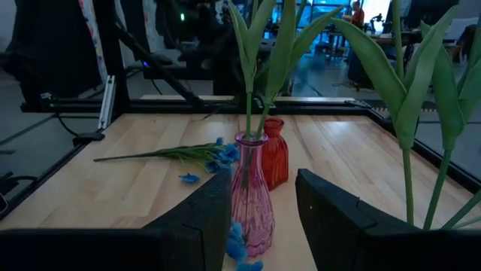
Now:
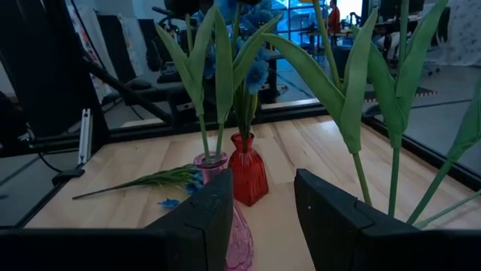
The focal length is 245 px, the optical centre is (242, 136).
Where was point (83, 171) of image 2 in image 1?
[103, 136]
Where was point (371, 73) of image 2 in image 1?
[435, 73]
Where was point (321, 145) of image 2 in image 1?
[340, 143]
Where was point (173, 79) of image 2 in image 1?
[194, 59]
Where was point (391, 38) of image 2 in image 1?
[413, 49]
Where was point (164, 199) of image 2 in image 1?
[185, 173]
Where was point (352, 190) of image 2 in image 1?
[371, 190]
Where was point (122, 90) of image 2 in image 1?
[148, 62]
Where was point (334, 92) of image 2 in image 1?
[397, 87]
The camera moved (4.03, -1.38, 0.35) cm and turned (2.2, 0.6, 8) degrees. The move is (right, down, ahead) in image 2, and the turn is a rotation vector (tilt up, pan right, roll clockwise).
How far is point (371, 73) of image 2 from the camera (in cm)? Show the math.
Match in image 1: (435, 73)
Lens distortion: small
With the camera's turn undone = (435, 73) rotated by (-2.2, -0.6, -8) degrees = (419, 58)
Disparity in x = 419 - 371 = 48 px
Pixels from centre = 419 - 242 = 177 px
Depth = (focal length * move right - pixels from centre * move ahead) / disparity = (245 * 4.03 - 177 * 0.35) / 48 = (987.35 - 61.95) / 48 = 925.4 / 48 = 19.3 cm
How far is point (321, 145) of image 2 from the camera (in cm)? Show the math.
Match in image 1: (340, 143)
Lens distortion: small
With the camera's turn undone = (340, 143) rotated by (-2.2, -0.6, -8) degrees = (338, 139)
Disparity in x = 338 - 321 = 17 px
Pixels from centre = 338 - 242 = 96 px
Depth = (focal length * move right - pixels from centre * move ahead) / disparity = (245 * 4.03 - 96 * 0.35) / 17 = (987.35 - 33.6) / 17 = 953.75 / 17 = 56.1 cm
